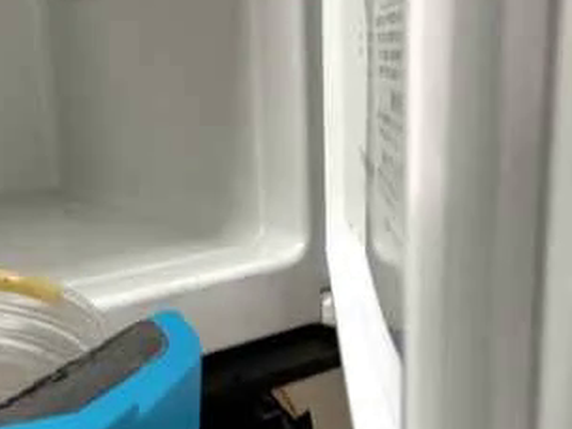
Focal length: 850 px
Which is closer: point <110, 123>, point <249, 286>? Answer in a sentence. Between point <110, 123> and point <249, 286>, the lens is nearest to point <249, 286>.
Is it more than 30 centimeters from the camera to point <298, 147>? Yes.
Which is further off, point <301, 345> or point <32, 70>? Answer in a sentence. Seen from the camera, of point <301, 345> and point <32, 70> the further one is point <32, 70>.
